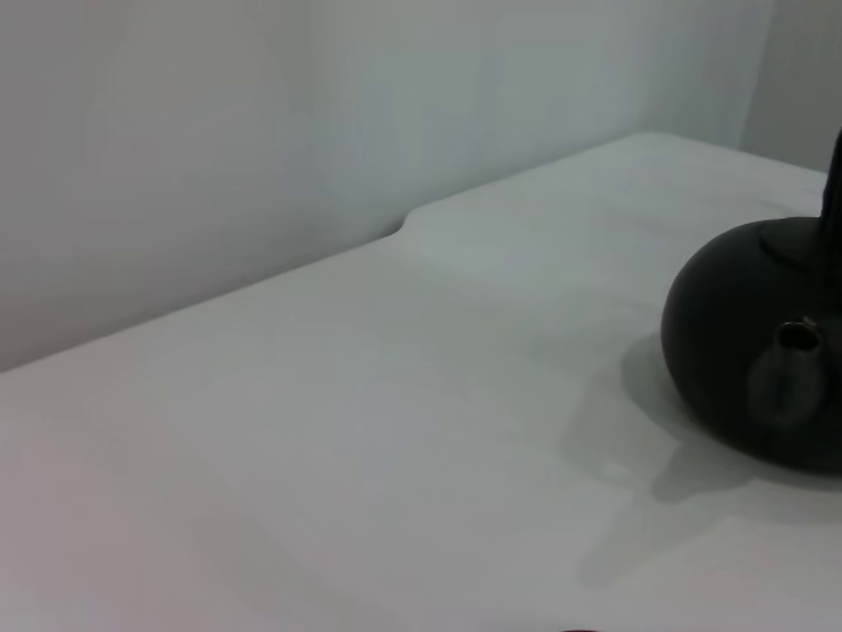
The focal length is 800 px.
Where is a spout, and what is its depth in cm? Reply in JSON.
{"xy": [787, 381], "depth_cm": 28.7}
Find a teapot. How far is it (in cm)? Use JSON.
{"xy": [753, 312], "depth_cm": 32.8}
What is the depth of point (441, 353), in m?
0.422
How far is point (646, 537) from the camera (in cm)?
30.9
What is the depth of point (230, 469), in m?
0.330
